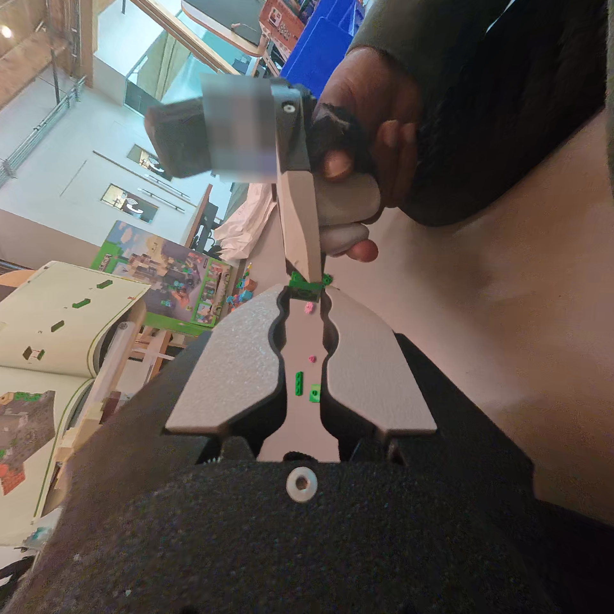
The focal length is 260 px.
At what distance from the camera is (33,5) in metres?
3.384

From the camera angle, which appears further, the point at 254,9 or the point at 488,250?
the point at 254,9

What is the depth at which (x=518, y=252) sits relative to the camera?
15.1cm

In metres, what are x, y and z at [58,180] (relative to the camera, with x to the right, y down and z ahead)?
(-3.890, -1.974, 4.030)

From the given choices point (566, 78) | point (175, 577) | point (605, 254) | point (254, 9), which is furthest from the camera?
point (254, 9)

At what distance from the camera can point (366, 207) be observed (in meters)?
0.137

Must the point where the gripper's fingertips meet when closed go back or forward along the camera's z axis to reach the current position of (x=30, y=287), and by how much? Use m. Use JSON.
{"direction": "forward", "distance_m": 0.273}

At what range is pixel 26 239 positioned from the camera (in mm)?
3834

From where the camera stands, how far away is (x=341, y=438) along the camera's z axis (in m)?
0.075

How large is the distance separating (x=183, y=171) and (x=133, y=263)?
46.6 cm

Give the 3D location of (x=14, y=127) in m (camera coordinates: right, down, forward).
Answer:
(-4.124, -2.539, 3.637)

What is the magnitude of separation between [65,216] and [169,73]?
3154 mm

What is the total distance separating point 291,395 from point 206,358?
0.216 meters

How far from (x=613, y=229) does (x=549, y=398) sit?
0.282 feet

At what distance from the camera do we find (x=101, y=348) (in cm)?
41.3

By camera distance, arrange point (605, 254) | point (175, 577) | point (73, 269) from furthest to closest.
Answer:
point (73, 269) > point (605, 254) > point (175, 577)

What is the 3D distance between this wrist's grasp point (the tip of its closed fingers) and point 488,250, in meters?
0.123

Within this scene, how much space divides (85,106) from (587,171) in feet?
22.119

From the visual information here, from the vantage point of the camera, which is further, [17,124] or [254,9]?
[17,124]

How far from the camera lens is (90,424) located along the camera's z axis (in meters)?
0.267

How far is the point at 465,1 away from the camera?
16.2cm

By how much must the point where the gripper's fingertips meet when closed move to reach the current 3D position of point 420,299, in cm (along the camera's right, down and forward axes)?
(8.6, 0.4, 5.0)

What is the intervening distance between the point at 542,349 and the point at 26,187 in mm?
5854

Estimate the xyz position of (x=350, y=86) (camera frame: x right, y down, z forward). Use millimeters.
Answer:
(27, -137, 160)

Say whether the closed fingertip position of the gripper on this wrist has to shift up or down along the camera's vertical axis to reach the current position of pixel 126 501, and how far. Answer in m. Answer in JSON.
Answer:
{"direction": "down", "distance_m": 0.046}

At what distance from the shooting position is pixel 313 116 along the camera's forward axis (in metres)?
0.147
